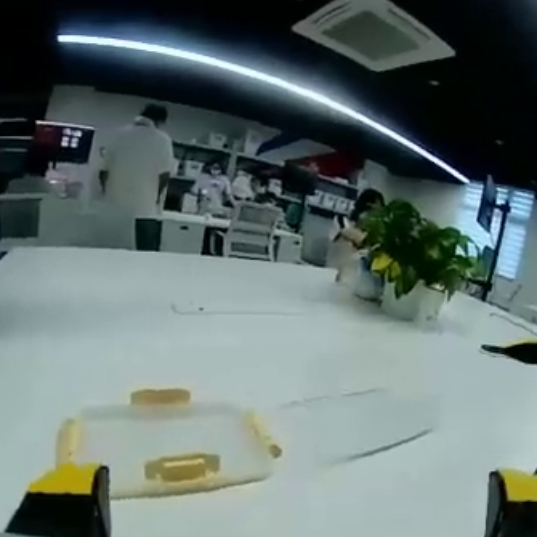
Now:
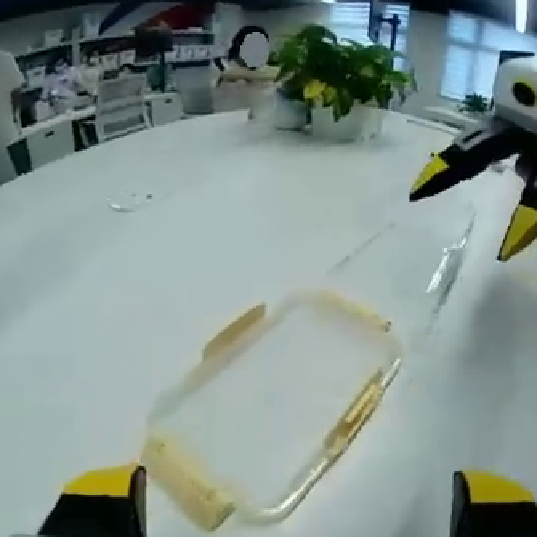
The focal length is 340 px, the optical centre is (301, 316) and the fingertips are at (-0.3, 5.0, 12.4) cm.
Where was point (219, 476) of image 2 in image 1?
[85, 458]
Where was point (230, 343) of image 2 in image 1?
[153, 404]
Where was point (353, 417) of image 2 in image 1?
[174, 468]
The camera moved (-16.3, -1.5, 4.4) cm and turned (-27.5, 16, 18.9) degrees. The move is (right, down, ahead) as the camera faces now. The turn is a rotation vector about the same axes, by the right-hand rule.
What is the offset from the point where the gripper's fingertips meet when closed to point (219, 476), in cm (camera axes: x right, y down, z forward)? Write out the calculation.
Same point in image 1: (85, 458)
Lens distortion: too large to triangulate
Depth ≈ 17.8 cm
Right of the camera ≈ -4.8 cm
Down from the camera ≈ 9.3 cm
Offset = (right, down, depth) − fingertips = (-4.8, 9.3, 17.8) − (-0.3, 5.0, 12.4) = (-4.5, 4.3, 5.4) cm
Between the fingers? no
